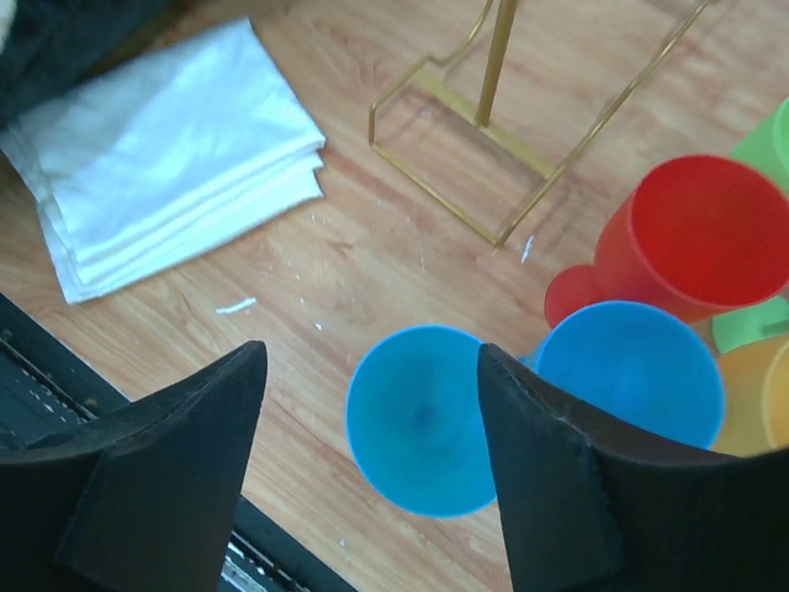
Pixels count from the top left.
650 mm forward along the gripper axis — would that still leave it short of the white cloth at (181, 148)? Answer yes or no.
No

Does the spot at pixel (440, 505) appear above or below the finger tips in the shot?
Below

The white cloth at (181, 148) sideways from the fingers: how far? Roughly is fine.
Left 178 mm

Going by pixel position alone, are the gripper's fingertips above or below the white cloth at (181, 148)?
Below

